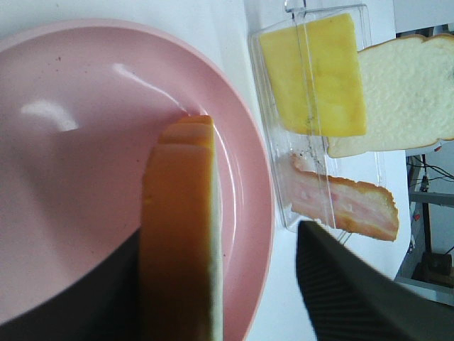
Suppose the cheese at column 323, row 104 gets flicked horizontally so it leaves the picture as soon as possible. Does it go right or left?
right

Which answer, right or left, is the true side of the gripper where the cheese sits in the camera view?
right

